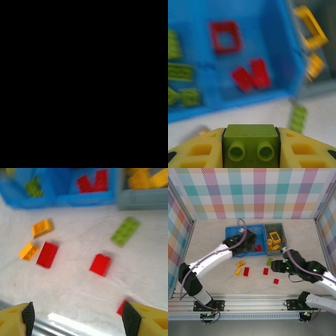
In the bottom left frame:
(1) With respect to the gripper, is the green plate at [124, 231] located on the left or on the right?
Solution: Right
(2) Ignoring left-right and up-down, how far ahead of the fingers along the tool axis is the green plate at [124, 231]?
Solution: Roughly 23.8 cm
